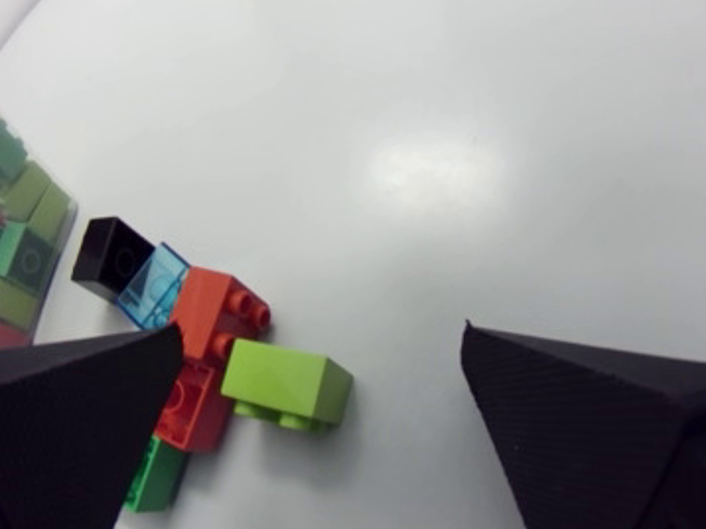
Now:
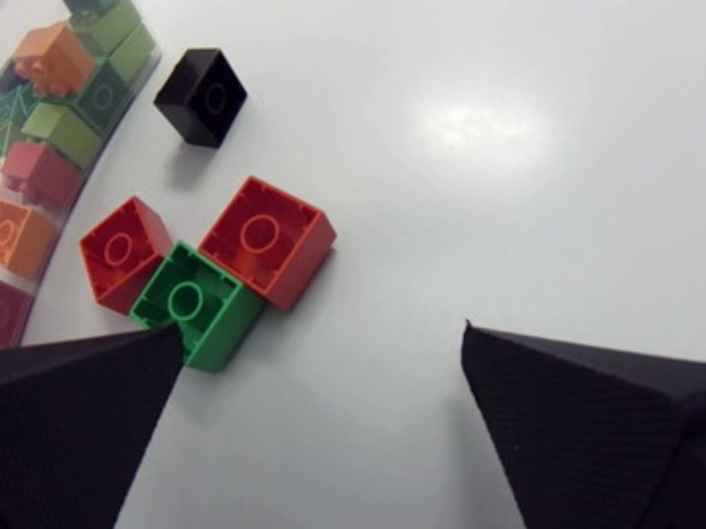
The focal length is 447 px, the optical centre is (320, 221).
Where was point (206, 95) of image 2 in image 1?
[115, 262]
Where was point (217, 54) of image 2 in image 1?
[117, 222]
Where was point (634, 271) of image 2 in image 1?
hidden
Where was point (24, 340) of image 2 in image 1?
hidden
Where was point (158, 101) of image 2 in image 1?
[75, 275]
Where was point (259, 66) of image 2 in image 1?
[163, 213]
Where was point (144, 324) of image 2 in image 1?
hidden
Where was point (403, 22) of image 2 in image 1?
[290, 146]
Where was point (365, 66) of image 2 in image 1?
[257, 202]
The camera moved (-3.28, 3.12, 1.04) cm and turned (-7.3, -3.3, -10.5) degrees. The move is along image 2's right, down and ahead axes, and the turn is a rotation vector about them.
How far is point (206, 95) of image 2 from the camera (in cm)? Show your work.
In image 1: (115, 262)
Lens distortion: too large to triangulate
Depth ≈ 17.4 cm
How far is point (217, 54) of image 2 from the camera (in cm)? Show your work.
In image 1: (117, 222)
Lens distortion: too large to triangulate
Depth ≈ 17.5 cm
